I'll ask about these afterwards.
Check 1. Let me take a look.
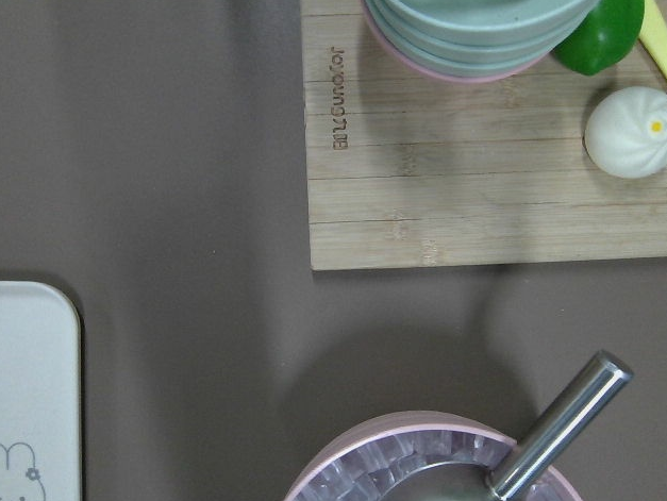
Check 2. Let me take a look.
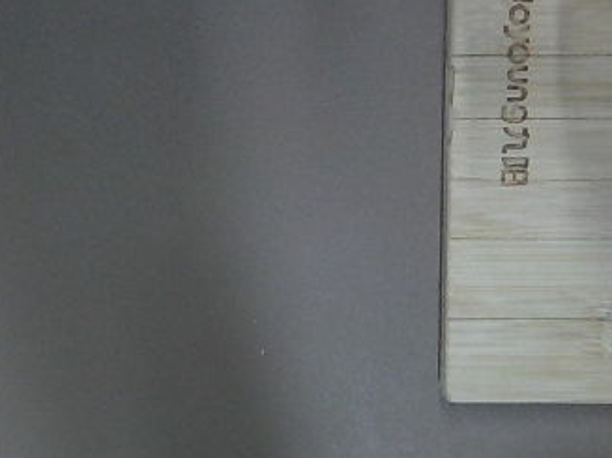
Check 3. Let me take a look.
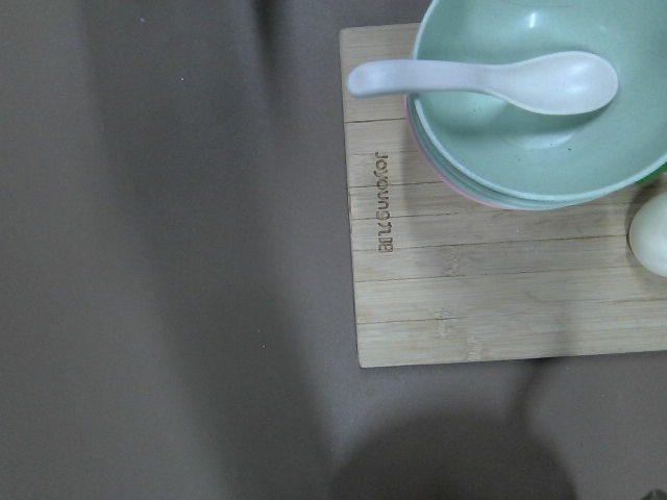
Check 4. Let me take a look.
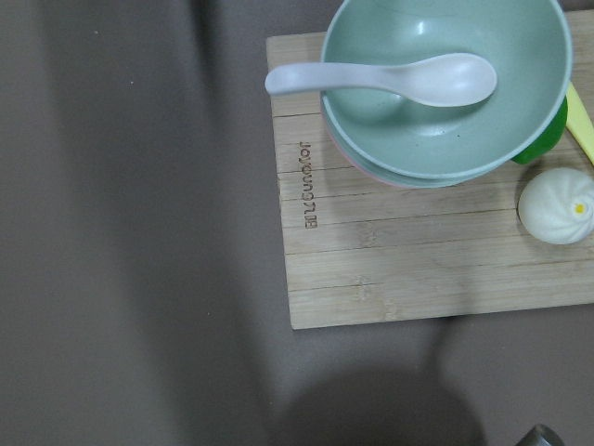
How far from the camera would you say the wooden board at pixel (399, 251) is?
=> Estimated at 356 mm.
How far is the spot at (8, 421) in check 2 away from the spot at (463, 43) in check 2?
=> Best guess: 233 mm.
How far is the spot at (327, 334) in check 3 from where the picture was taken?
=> Depth: 364 mm.
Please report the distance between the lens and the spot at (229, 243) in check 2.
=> Depth: 340 mm.
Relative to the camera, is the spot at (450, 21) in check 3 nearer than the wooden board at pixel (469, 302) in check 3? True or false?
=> true
